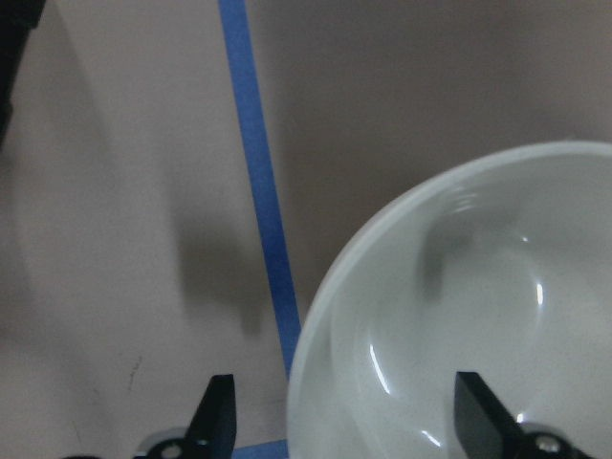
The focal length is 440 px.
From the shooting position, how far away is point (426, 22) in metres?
0.174

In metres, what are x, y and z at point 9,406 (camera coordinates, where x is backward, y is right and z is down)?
(-0.189, -0.129, 0.075)

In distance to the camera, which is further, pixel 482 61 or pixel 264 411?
pixel 264 411

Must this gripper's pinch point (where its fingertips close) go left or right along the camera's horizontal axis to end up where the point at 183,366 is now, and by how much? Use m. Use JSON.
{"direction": "left", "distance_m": 0.067}

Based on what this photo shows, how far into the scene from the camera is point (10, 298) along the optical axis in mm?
181

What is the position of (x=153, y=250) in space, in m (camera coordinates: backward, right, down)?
(-0.182, -0.063, 0.008)

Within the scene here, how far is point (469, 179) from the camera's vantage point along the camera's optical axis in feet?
0.380

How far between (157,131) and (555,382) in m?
0.200

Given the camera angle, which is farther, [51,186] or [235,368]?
[235,368]

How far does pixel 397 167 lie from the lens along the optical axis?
0.184 meters

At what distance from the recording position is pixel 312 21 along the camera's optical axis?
0.170 metres

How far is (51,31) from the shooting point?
0.535 feet

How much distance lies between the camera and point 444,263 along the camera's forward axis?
0.193 meters

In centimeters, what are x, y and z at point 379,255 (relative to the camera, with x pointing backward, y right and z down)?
(-19.0, 3.0, 1.0)

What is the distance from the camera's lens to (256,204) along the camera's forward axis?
0.596 feet

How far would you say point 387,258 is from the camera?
0.624 ft

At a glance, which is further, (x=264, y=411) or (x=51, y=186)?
(x=264, y=411)

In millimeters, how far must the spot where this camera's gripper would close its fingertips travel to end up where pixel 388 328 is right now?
45

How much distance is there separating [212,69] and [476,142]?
11.1cm

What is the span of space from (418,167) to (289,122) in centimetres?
5.6

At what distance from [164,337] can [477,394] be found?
12.5 centimetres

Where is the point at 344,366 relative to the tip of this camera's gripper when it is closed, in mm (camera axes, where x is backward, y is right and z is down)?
(-26, 3, -1)

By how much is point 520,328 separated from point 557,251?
0.130ft

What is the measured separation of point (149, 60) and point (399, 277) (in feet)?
0.436

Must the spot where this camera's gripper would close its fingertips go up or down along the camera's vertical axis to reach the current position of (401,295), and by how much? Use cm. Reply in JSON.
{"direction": "up", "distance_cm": 3.0}
